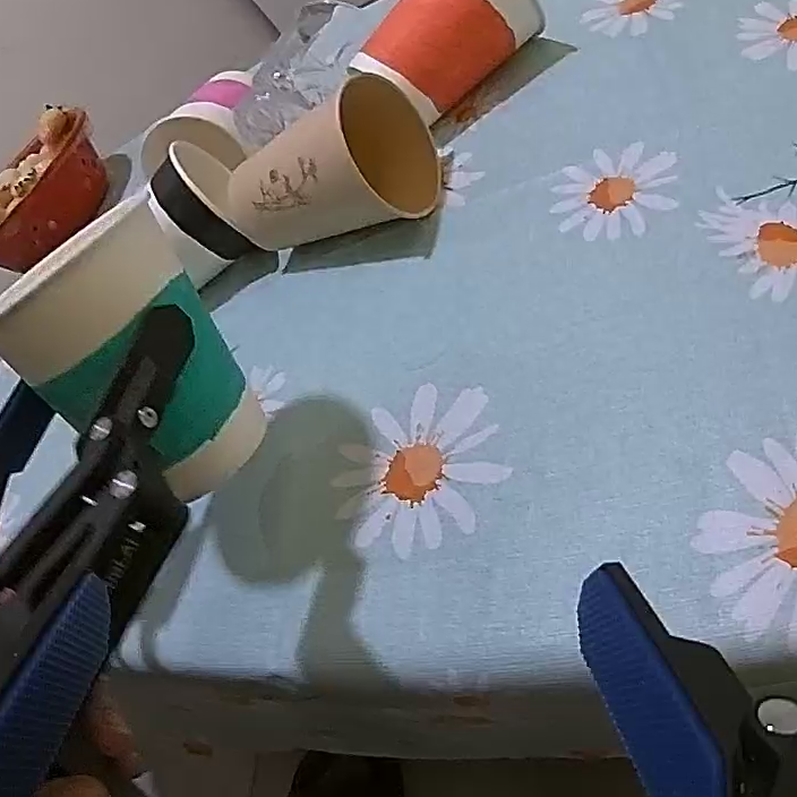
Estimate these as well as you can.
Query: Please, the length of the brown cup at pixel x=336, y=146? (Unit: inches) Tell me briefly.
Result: Somewhere around 3.9in.
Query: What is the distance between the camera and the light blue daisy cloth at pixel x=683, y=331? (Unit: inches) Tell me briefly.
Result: 7.9in.
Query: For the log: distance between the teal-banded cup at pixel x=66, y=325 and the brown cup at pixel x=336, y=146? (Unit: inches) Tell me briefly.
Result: The distance is about 5.5in.
